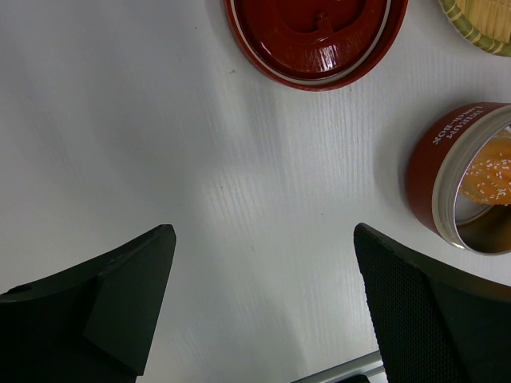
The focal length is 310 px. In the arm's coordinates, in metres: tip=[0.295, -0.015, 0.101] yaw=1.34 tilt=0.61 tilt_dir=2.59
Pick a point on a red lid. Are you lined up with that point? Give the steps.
Red lid: pixel (311, 44)
Going straight down, the gripper lands at: (237, 183)
Offset right in the image ~ 0.051 m
Offset up in the image ~ 0.095 m
Image right, in the arm's axes = (cos(yaw), sin(yaw)) = (cos(1.34), sin(1.34)) = (0.229, 0.973)
Image up, in the arm's axes = (-sin(yaw), cos(yaw)) = (-0.973, 0.229)
Move = offset right * image right + offset up * image up = 0.051 * (0.229, 0.973) + 0.095 * (-0.973, 0.229) = (-0.081, 0.071) m
Goal = tip + move = (0.295, -0.015) + (-0.081, 0.071) = (0.214, 0.056) m
Distance to move = sqrt((-0.081)**2 + 0.071**2) = 0.108 m
Lined up (within 0.02 m)? 0.108 >= 0.02, so no
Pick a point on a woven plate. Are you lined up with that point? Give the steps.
Woven plate: pixel (483, 20)
Going straight down, the gripper lands at: (237, 183)
Offset right in the image ~ 0.172 m
Offset up in the image ~ 0.111 m
Image right, in the arm's axes = (cos(yaw), sin(yaw)) = (cos(1.34), sin(1.34)) = (0.229, 0.973)
Image up, in the arm's axes = (-sin(yaw), cos(yaw)) = (-0.973, 0.229)
Move = offset right * image right + offset up * image up = 0.172 * (0.229, 0.973) + 0.111 * (-0.973, 0.229) = (-0.069, 0.193) m
Goal = tip + move = (0.295, -0.015) + (-0.069, 0.193) = (0.226, 0.178) m
Distance to move = sqrt((-0.069)**2 + 0.193**2) = 0.205 m
Lined up (within 0.02 m)? 0.205 >= 0.02, so no
